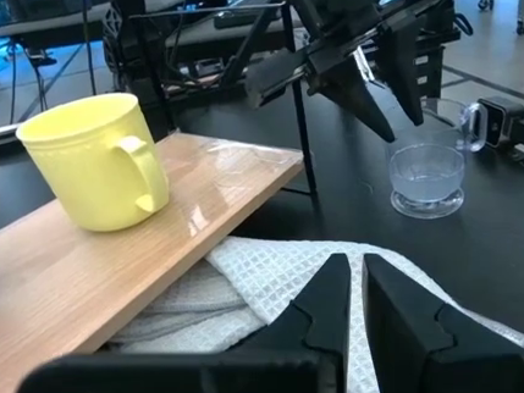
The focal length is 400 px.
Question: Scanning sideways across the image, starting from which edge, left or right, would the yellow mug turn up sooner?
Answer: left

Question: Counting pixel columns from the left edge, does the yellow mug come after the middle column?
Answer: no

